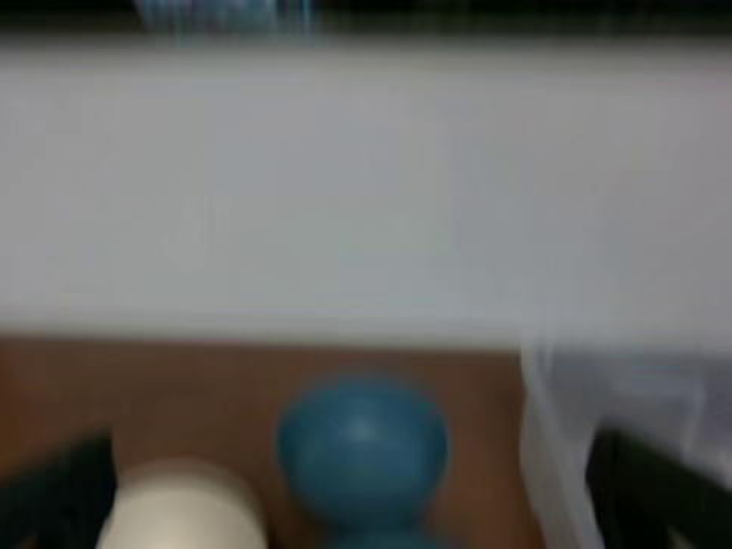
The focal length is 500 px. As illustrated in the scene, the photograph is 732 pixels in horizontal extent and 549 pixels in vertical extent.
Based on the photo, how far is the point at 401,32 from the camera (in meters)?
0.50

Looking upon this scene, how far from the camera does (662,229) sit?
60.2 cm

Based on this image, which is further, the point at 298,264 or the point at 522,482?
the point at 298,264

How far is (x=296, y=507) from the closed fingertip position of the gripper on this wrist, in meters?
0.42

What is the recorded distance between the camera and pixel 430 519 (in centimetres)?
46.3

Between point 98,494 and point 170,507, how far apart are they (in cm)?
39.4

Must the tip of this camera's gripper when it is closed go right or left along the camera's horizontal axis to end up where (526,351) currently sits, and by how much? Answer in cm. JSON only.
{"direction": "right", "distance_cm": 15.3}

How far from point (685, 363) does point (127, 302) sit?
2.158 ft

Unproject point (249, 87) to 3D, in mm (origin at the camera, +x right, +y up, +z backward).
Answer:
(-122, 194, -509)

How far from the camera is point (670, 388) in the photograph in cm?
50.4

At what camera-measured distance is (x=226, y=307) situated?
0.66 meters

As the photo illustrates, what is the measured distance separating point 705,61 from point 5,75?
2.357 feet

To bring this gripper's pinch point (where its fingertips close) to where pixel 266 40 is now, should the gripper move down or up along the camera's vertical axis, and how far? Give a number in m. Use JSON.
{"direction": "up", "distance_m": 0.270}

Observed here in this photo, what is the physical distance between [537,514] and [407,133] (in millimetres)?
399

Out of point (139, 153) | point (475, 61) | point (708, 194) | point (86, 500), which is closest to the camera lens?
point (86, 500)

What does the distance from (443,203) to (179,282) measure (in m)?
0.35

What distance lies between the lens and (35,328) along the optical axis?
0.67 m

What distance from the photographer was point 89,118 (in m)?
0.52

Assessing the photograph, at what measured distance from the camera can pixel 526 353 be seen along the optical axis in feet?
1.52

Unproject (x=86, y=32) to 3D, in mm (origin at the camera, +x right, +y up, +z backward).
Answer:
(-292, 252, -497)

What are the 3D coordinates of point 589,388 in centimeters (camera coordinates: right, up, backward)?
(22.4, -11.4, -50.7)

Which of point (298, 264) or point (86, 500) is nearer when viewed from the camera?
point (86, 500)

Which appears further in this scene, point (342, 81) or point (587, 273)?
point (587, 273)

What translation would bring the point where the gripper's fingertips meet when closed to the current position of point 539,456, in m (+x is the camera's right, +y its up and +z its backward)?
(0.158, -0.128, -0.349)

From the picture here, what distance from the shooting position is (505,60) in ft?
1.64

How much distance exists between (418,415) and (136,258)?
15.73 inches

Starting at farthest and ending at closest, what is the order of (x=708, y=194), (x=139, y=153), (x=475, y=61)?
(x=708, y=194) > (x=139, y=153) > (x=475, y=61)
